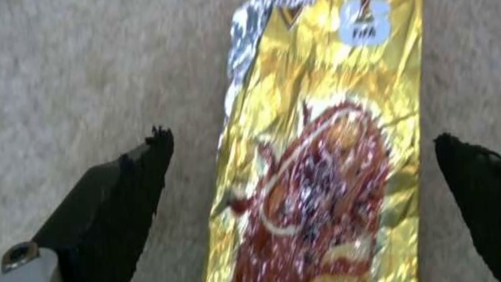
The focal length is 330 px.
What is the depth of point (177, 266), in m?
0.118
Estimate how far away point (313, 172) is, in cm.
11.8
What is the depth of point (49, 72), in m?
0.134
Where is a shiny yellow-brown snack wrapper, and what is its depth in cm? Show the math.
Position in the image: (312, 270)
Edge pixels: (225, 127), (419, 131)
Apparent size = sqrt((419 - 225)^2 + (131 - 127)^2) = 194 px
Real size ≈ 7.1 cm
Depth = focal length * real size / apparent size = 330 * 7.1 / 194 = 12.1 cm
